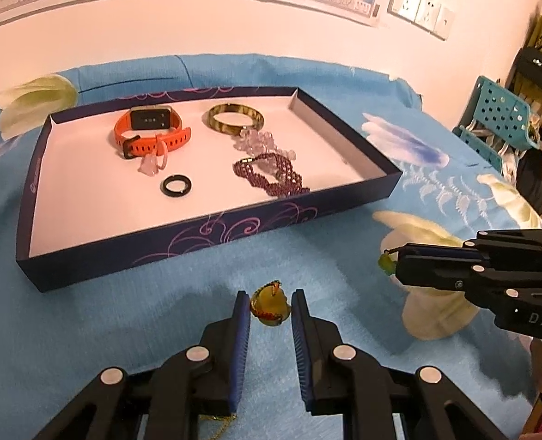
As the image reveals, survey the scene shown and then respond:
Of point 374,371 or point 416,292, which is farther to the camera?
point 416,292

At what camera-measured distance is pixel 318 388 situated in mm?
67

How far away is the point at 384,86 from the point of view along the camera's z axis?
51.8 centimetres

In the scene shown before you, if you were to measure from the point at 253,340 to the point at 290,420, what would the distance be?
1.88 inches

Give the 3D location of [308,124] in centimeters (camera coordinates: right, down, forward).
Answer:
(4.6, -11.7, 33.2)

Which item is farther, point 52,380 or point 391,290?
point 391,290

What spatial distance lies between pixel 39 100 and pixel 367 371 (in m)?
0.409

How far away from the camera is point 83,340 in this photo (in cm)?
11.6

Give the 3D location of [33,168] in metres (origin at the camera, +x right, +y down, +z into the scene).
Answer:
(-0.180, -0.041, 0.158)

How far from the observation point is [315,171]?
262 mm

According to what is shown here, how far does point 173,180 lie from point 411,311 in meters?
0.201

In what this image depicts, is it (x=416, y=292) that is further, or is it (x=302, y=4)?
(x=302, y=4)

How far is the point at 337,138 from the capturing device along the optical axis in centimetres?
30.0

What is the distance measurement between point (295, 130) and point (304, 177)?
3.53 inches

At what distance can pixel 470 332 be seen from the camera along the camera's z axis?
0.544ft

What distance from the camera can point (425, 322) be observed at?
0.551 feet

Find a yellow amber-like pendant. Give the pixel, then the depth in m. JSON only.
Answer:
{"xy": [270, 308], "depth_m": 0.121}

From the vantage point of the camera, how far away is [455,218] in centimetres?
26.4
